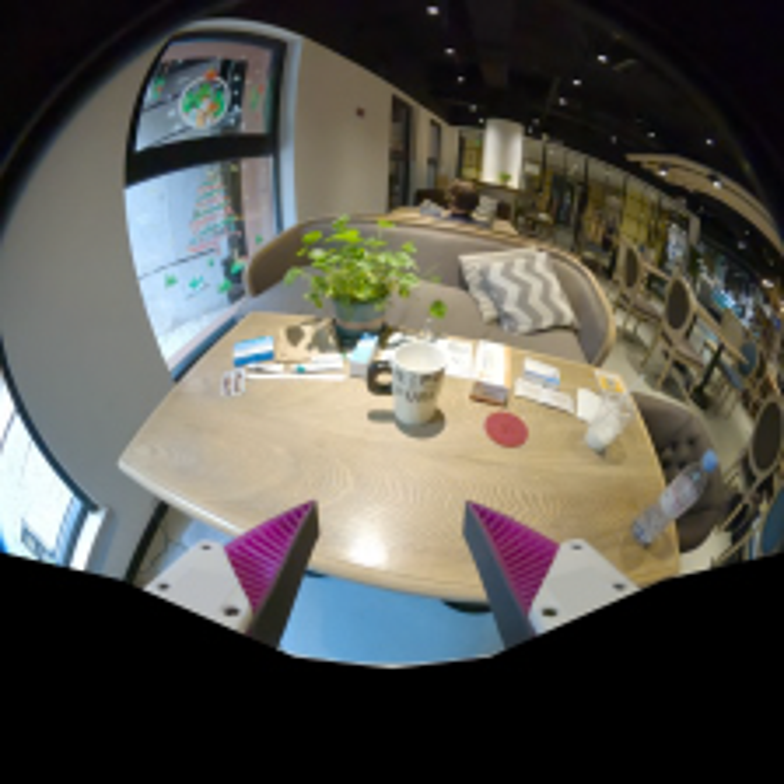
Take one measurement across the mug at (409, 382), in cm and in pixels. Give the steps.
True size ≈ 11.8 cm
Endpoints: (393, 399), (440, 352)
Size in the image = sqrt((440 - 393)^2 + (399 - 352)^2) = 66 px
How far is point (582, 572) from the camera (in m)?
0.072
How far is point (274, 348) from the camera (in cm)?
72.1
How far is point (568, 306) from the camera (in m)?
1.275
